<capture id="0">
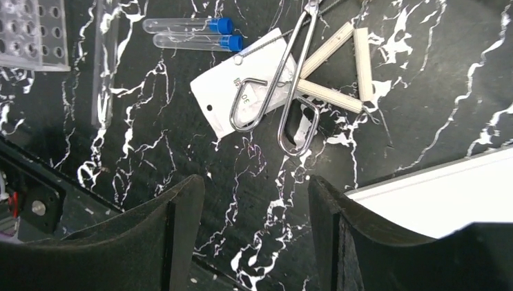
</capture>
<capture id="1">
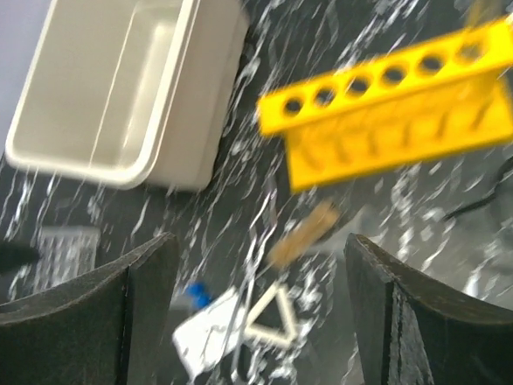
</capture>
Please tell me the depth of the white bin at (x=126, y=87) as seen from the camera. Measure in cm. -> 56.3
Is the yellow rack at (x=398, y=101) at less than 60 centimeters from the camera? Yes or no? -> Yes.
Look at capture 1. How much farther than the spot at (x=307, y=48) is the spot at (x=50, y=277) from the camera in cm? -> 9.9
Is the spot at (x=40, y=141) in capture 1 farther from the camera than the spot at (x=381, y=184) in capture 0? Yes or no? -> Yes.
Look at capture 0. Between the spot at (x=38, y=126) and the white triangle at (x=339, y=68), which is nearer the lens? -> white triangle at (x=339, y=68)
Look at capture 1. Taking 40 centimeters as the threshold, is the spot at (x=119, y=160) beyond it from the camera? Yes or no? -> Yes.
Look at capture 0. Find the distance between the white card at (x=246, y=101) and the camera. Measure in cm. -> 26.6
